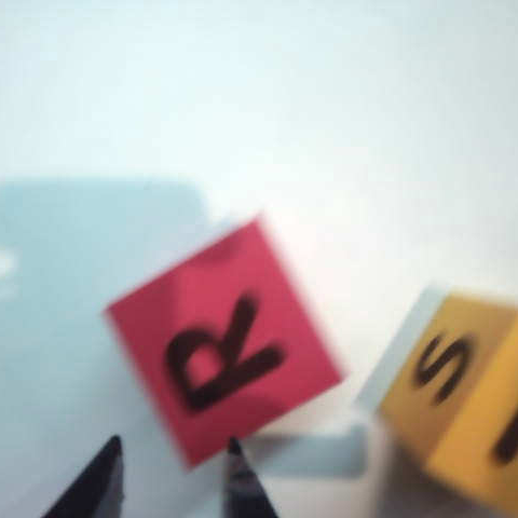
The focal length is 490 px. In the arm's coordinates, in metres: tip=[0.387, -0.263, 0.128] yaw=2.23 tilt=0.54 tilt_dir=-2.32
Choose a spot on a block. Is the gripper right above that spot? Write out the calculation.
Block: pixel (469, 404)
Going straight down, the gripper lands at: (202, 401)
Offset right in the picture ≈ 0.072 m
Offset up in the picture ≈ 0.002 m
Picture right, in the arm's axes = (cos(yaw), sin(yaw)) = (cos(2.23), sin(2.23)) = (-0.612, 0.790)
Picture up, in the arm's axes = (-sin(yaw), cos(yaw)) = (-0.790, -0.612)
Move = offset right · picture right + offset up · picture up = 0.072 · (-0.612, 0.790) + 0.002 · (-0.790, -0.612) = (-0.046, 0.056) m
Goal = tip + move = (0.387, -0.263) + (-0.046, 0.056) = (0.341, -0.207) m
Distance to move = √((-0.046)² + 0.056²) = 0.072 m
Lined up (within 0.02 m)? 0.072 ≥ 0.02, so no
